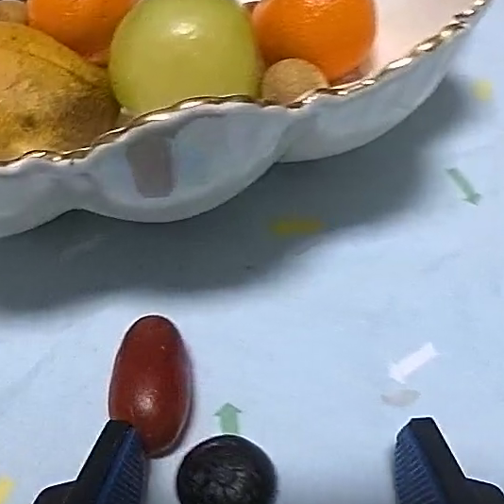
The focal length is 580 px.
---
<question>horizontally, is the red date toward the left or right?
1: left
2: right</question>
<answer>1</answer>
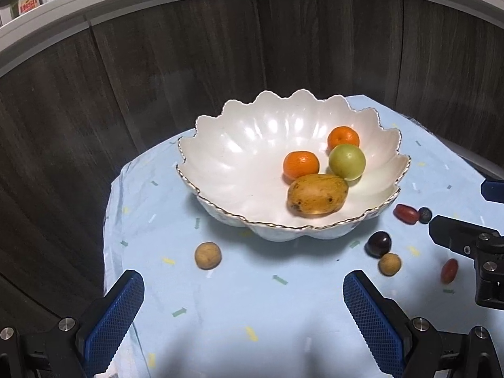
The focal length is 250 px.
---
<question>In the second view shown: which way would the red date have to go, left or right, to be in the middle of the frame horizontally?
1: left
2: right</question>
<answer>1</answer>
